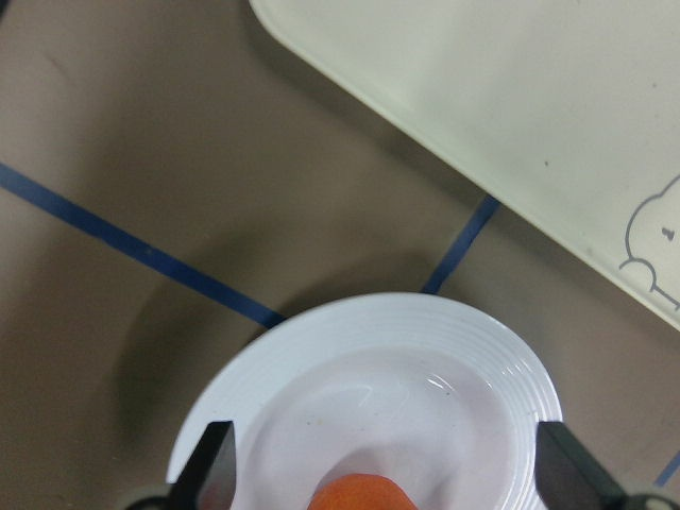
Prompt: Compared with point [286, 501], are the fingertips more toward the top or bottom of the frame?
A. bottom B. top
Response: B. top

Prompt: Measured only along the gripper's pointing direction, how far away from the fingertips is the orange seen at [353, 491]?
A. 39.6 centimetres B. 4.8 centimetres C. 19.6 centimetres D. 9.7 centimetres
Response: D. 9.7 centimetres

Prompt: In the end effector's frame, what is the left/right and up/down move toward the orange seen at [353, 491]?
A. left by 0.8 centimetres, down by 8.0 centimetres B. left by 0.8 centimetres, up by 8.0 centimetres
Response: A. left by 0.8 centimetres, down by 8.0 centimetres

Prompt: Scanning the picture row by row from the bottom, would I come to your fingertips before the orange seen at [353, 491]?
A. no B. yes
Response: A. no

